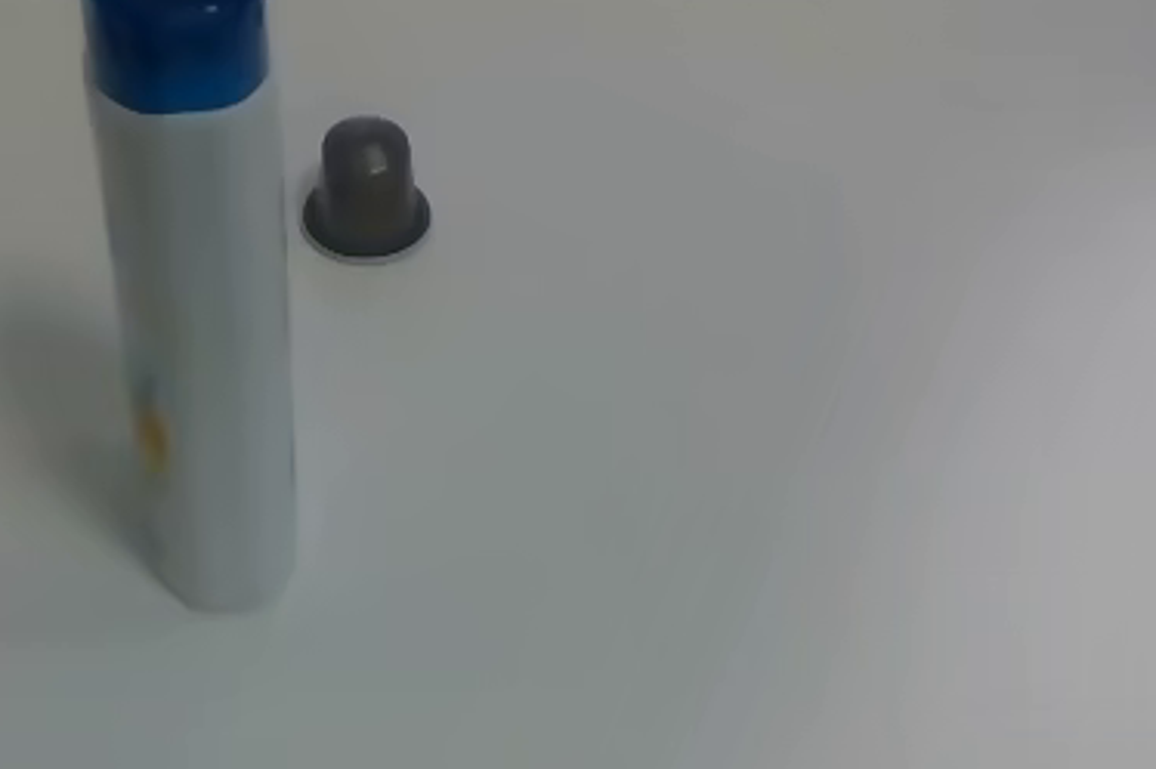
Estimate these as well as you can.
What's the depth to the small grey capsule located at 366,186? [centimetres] 50.1 cm
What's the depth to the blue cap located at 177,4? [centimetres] 31.4 cm
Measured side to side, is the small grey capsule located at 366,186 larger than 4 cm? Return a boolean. False
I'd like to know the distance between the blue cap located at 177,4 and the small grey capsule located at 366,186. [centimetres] 19.0 cm
